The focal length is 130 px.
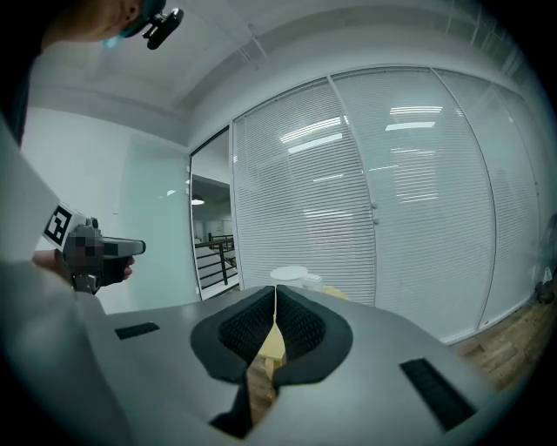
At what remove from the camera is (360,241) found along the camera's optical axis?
30.55 inches

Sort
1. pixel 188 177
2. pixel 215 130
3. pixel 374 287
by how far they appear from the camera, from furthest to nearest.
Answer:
1. pixel 188 177
2. pixel 215 130
3. pixel 374 287

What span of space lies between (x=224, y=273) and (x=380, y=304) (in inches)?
101.79

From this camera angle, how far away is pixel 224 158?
2.41 metres

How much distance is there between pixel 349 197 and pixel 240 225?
0.97 m

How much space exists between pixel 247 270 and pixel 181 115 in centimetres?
291.7

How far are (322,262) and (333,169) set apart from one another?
0.67 m

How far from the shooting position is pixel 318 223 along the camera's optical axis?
913mm

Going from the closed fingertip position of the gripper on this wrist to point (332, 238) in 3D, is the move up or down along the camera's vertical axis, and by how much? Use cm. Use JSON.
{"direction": "down", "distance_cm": 7.1}

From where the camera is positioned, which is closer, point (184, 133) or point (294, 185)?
point (294, 185)

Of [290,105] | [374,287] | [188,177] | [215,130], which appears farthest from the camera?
[188,177]

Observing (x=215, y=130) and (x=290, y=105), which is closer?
(x=290, y=105)

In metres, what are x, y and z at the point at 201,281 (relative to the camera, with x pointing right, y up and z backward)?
(-1.403, -1.118, -2.057)

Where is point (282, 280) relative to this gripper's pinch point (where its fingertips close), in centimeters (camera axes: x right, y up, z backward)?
(1.9, -14.4, -29.6)

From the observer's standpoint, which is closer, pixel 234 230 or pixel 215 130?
pixel 234 230

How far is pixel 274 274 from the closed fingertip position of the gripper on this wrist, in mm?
368

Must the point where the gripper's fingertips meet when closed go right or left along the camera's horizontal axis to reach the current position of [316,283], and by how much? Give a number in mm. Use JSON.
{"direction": "right", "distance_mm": 121}

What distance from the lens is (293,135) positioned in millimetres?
1005

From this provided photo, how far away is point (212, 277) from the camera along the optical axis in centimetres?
228.9

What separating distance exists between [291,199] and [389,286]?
3.067 ft

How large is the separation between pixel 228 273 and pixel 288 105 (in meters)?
2.98

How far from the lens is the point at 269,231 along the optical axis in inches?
43.21

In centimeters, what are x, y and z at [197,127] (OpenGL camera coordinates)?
(-134.2, 152.2, -168.9)

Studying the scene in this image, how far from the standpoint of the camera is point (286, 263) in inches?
40.11

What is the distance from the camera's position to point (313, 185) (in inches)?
36.63

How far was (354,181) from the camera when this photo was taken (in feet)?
2.61

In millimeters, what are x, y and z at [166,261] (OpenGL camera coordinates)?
(-1437, -533, -1341)
